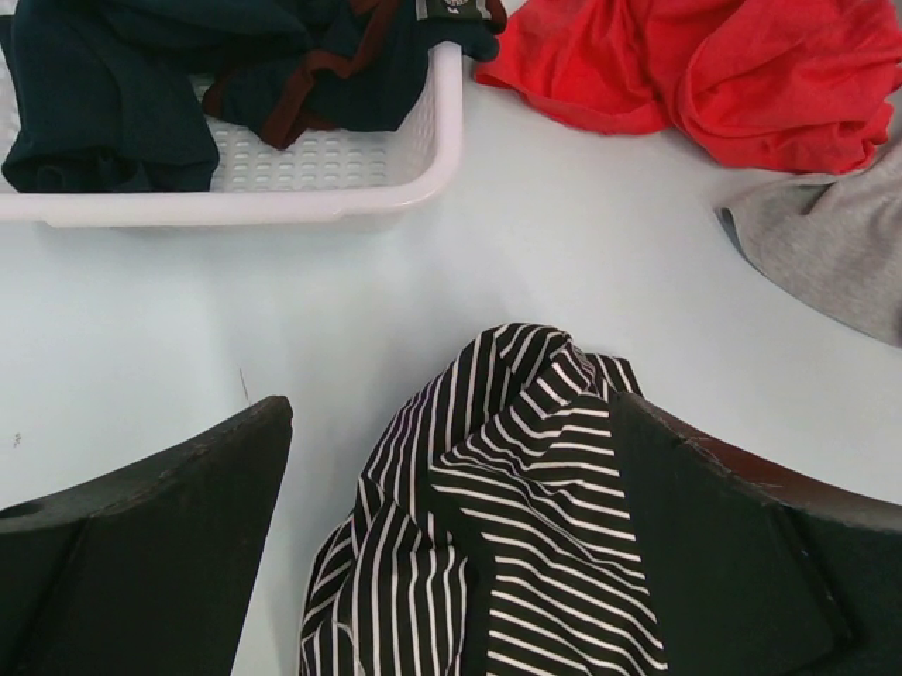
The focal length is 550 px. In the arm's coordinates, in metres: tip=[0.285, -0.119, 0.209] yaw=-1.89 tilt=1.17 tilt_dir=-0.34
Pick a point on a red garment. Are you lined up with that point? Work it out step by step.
Red garment: at (781, 85)
Going straight down, the gripper lands at: (443, 451)
Error right in the picture ≈ 0.225 m
Error up in the picture ≈ 0.239 m
Picture right, in the arm's axes = (cos(yaw), sin(yaw)) = (cos(-1.89), sin(-1.89)) = (-0.314, -0.949)
Picture up, in the arm's axes = (-sin(yaw), cos(yaw)) = (0.949, -0.314)
Move = error right × picture right + error up × picture up = 0.225 × (-0.314, -0.949) + 0.239 × (0.949, -0.314) = (0.156, -0.289) m
Goal = tip + move = (0.285, -0.119) + (0.156, -0.289) = (0.441, -0.408) m
Distance to move = √(0.156² + (-0.289)²) = 0.328 m
Lined up (within 0.02 m)? 0.328 ≥ 0.02, so no
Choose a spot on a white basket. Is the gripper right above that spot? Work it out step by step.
White basket: at (336, 175)
Going straight down, the gripper lands at: (443, 451)
Error right in the picture ≈ -0.074 m
Error up in the picture ≈ 0.197 m
Picture right, in the arm's axes = (cos(yaw), sin(yaw)) = (cos(-1.89), sin(-1.89)) = (-0.314, -0.949)
Picture up, in the arm's axes = (-sin(yaw), cos(yaw)) = (0.949, -0.314)
Move = error right × picture right + error up × picture up = -0.074 × (-0.314, -0.949) + 0.197 × (0.949, -0.314) = (0.210, 0.008) m
Goal = tip + move = (0.285, -0.119) + (0.210, 0.008) = (0.495, -0.111) m
Distance to move = √(0.210² + 0.008²) = 0.210 m
Lined up (within 0.02 m)? 0.210 ≥ 0.02, so no
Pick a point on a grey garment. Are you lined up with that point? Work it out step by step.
Grey garment: at (822, 233)
Going straight down, the gripper lands at: (443, 451)
Error right in the picture ≈ 0.264 m
Error up in the picture ≈ 0.153 m
Picture right, in the arm's axes = (cos(yaw), sin(yaw)) = (cos(-1.89), sin(-1.89)) = (-0.314, -0.949)
Picture up, in the arm's axes = (-sin(yaw), cos(yaw)) = (0.949, -0.314)
Move = error right × picture right + error up × picture up = 0.264 × (-0.314, -0.949) + 0.153 × (0.949, -0.314) = (0.062, -0.299) m
Goal = tip + move = (0.285, -0.119) + (0.062, -0.299) = (0.347, -0.418) m
Distance to move = √(0.062² + (-0.299)²) = 0.305 m
Lined up (within 0.02 m)? 0.305 ≥ 0.02, so no
